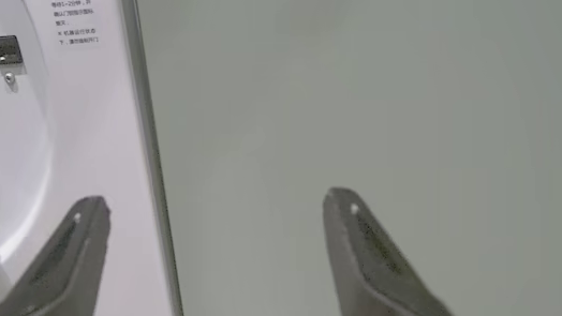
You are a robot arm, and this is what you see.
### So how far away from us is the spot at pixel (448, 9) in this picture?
about 378 mm

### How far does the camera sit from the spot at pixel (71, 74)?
about 376 mm

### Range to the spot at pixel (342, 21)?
about 375 mm

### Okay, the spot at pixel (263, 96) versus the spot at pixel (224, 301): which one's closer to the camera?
the spot at pixel (263, 96)

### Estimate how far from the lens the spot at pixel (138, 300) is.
about 500 mm

